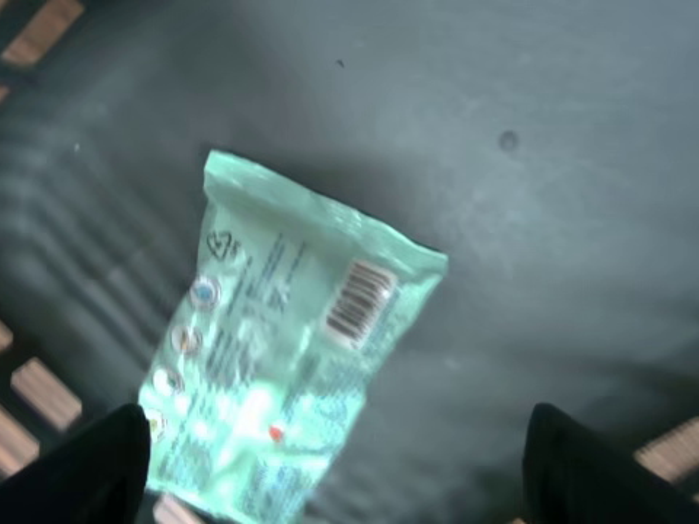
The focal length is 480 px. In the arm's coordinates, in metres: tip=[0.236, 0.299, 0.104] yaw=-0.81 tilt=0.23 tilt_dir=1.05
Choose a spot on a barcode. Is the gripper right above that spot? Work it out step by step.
Barcode: at (370, 284)
Going straight down, the gripper lands at: (338, 318)
Gap right in the image: about 0.010 m
Gap up in the image: about 0.011 m
Image right, in the arm's axes = (cos(yaw), sin(yaw)) = (cos(-0.81), sin(-0.81)) = (0.689, -0.724)
Image up, in the arm's axes = (-sin(yaw), cos(yaw)) = (0.724, 0.689)
Move = gap right * image right + gap up * image up = 0.010 * (0.689, -0.724) + 0.011 * (0.724, 0.689) = (0.015, 0.000) m
Target = tip + move = (0.236, 0.299) + (0.015, 0.000) = (0.251, 0.299) m
Distance to move = sqrt(0.015^2 + 0.000^2) = 0.015 m
Lined up (within 0.02 m)? 0.015 < 0.02, so yes
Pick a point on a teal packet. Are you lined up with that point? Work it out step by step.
Teal packet: at (299, 310)
Going straight down, the gripper lands at: (338, 318)
Gap right in the image: about -0.013 m
Gap up in the image: about 0.002 m
Image right, in the arm's axes = (cos(yaw), sin(yaw)) = (cos(-0.81), sin(-0.81)) = (0.689, -0.724)
Image up, in the arm's axes = (-sin(yaw), cos(yaw)) = (0.724, 0.689)
Move = gap right * image right + gap up * image up = -0.013 * (0.689, -0.724) + 0.002 * (0.724, 0.689) = (-0.008, 0.011) m
Target = tip + move = (0.236, 0.299) + (-0.008, 0.011) = (0.228, 0.310) m
Distance to move = sqrt((-0.008)^2 + 0.011^2) = 0.014 m
Lined up (within 0.02 m)? 0.014 < 0.02, so yes
